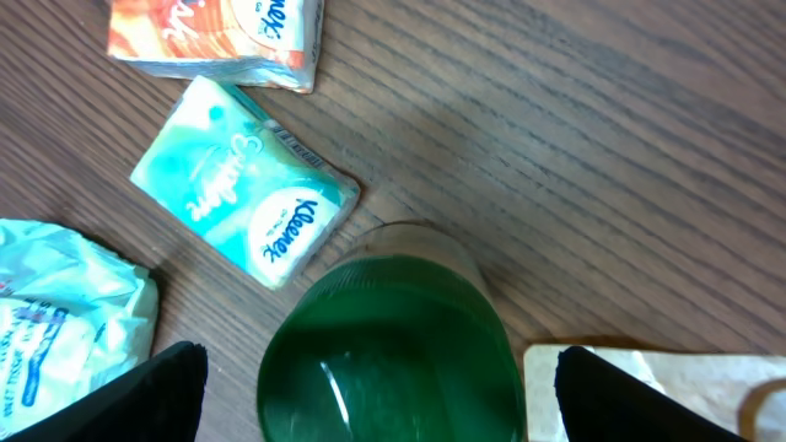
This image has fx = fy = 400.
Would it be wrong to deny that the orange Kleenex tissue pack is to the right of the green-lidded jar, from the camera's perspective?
no
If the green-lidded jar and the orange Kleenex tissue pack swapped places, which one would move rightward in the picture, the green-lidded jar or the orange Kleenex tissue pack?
the orange Kleenex tissue pack
